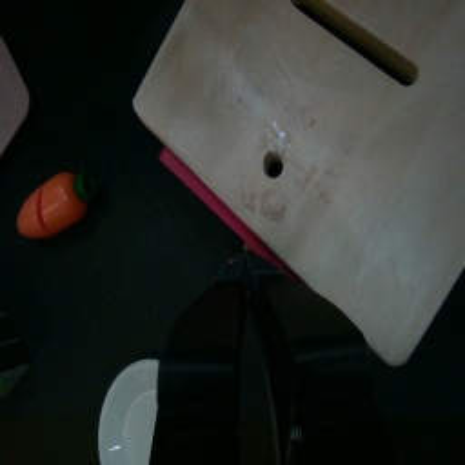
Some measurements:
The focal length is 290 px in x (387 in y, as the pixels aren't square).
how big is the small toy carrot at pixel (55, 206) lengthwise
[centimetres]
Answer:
Maybe 7.7 centimetres.
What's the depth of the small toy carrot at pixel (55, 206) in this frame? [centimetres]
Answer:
Estimated at 24.8 centimetres.
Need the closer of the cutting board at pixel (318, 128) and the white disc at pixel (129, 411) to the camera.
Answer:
Should be the cutting board.
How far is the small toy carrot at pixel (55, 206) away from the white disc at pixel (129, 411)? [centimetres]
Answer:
I get 14.9 centimetres.
